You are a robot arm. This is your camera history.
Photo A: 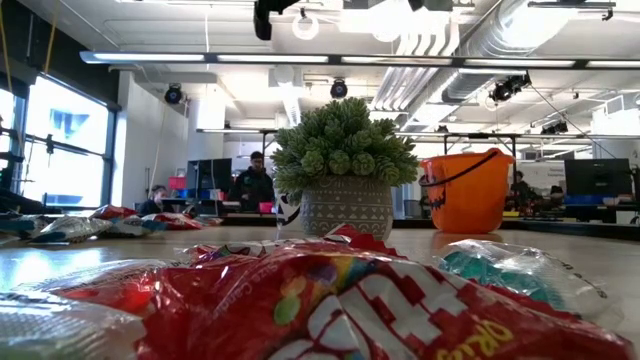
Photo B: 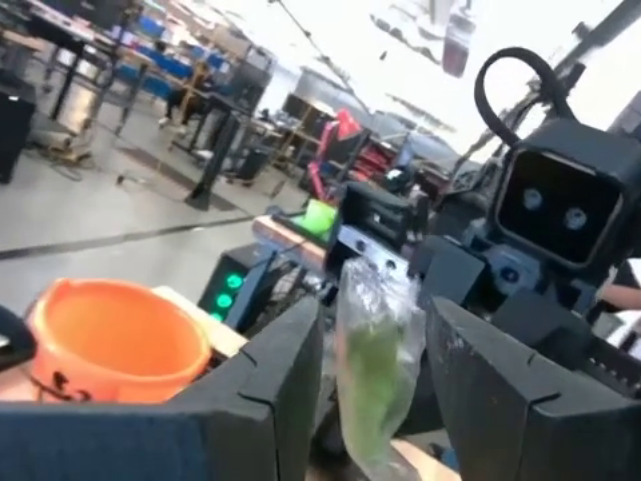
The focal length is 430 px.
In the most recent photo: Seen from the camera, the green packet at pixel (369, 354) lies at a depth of 0.1 m.
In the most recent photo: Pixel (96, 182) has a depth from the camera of 3.6 m.
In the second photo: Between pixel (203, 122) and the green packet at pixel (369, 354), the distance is 5.6 m.
